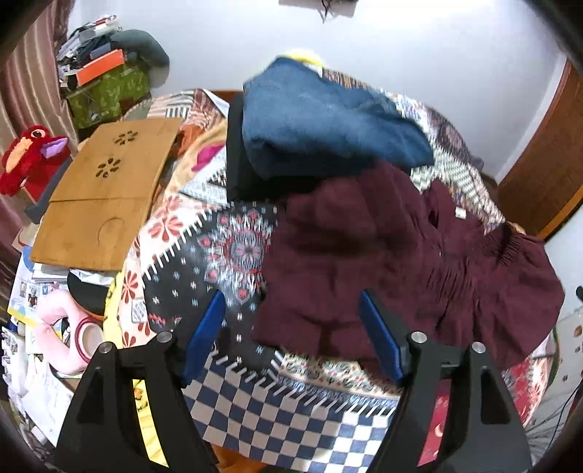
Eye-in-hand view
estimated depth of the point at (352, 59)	101.9 centimetres
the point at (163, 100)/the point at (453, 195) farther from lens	The point at (163, 100)
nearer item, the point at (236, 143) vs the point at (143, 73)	The point at (236, 143)
